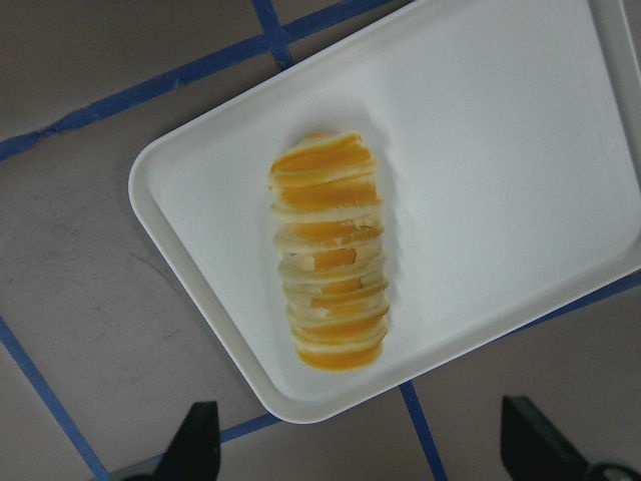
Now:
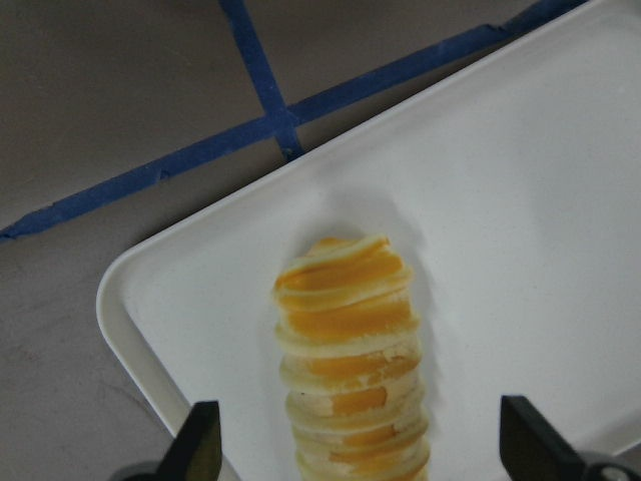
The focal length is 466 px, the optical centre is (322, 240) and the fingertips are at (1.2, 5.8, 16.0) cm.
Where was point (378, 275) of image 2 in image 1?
[351, 161]
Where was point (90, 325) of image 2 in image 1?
[121, 206]
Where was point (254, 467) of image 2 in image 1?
[253, 325]
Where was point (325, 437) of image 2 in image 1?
[308, 288]
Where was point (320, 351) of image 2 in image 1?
[305, 218]
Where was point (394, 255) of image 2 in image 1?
[364, 147]
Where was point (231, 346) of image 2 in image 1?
[235, 224]
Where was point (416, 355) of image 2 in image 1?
[379, 226]
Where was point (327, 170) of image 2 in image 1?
[312, 79]
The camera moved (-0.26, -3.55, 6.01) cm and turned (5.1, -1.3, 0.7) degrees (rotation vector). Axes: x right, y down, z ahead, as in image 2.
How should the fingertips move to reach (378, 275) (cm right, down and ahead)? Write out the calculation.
Same point in image 1: (351, 161)
Lens distortion: small
With the camera's turn undone = (351, 161) rotated by (-5.1, 1.3, -0.7) degrees = (361, 203)
Parallax in y = 203 - 275 = -72 px
Pixels from centre = 203 - 240 = -37 px
Depth = (focal length * move down - pixels from centre * move ahead) / parallax = (466 * (-3.55) - (-37) * 6.01) / (-72) = (-1654.3 - (-222.37)) / (-72) = -1431.93 / (-72) = 19.9 cm
Right of the camera = (x - centre x) * depth / focal length = (378 - 322) * 19.9 / 466 = 2.4 cm
Down from the camera = (y - centre y) * depth / focal length = (275 - 240) * 19.9 / 466 = 1.5 cm
From the fingertips = (right, down, depth) - fingertips = (2.4, 1.5, 19.9) - (1.2, 5.8, 16.0) = (1.2, -4.3, 3.9) cm
Between the fingers? no
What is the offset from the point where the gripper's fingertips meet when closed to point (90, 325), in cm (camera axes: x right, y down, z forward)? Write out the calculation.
Same point in image 1: (121, 206)
Lens distortion: small
With the camera's turn undone = (121, 206) rotated by (-5.1, 1.3, -0.7) degrees = (134, 250)
Parallax in y = 250 - 325 = -75 px
Pixels from centre = 250 - 240 = 10 px
Depth = (focal length * move down - pixels from centre * move ahead) / parallax = (466 * (-3.55) - 10 * 6.01) / (-75) = (-1654.3 - 60.1) / (-75) = -1714.4 / (-75) = 22.9 cm
Right of the camera = (x - centre x) * depth / focal length = (90 - 322) * 22.9 / 466 = -11.4 cm
Down from the camera = (y - centre y) * depth / focal length = (325 - 240) * 22.9 / 466 = 4.2 cm
From the fingertips = (right, down, depth) - fingertips = (-11.4, 4.2, 22.9) - (1.2, 5.8, 16.0) = (-12.6, -1.6, 6.9) cm
Between the fingers? no
